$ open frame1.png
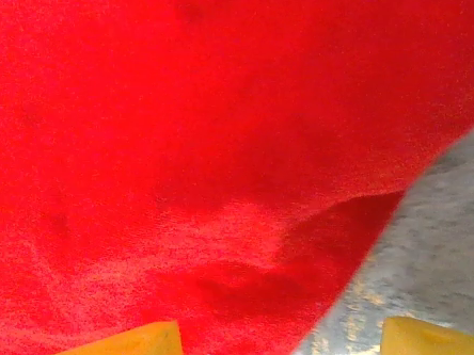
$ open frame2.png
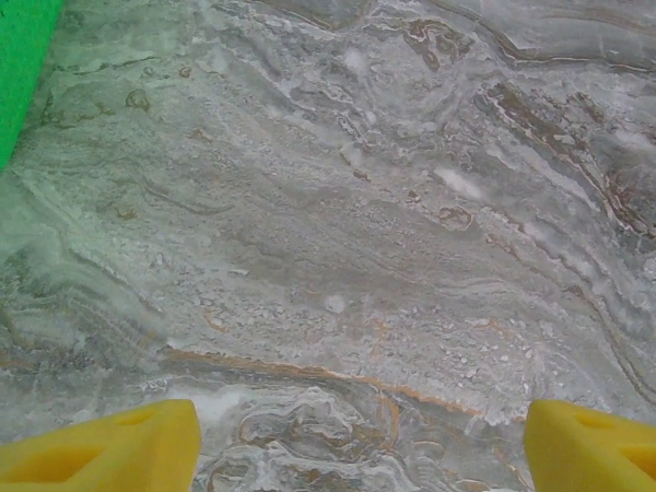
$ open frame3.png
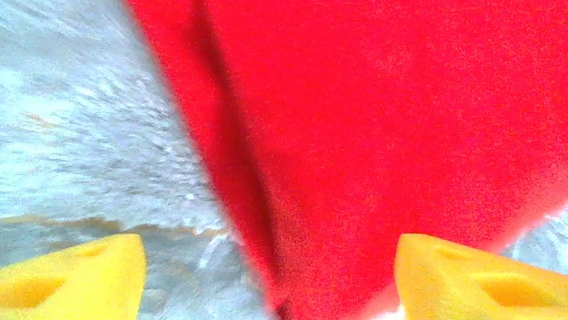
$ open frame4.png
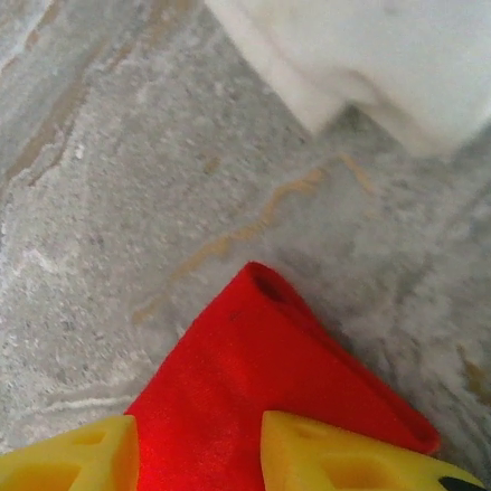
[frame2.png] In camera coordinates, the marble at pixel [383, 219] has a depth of 25 centimeters.
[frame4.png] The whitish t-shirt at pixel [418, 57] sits 8 centimeters from the gripper's fingertips.
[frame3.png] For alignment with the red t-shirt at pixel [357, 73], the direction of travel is right.
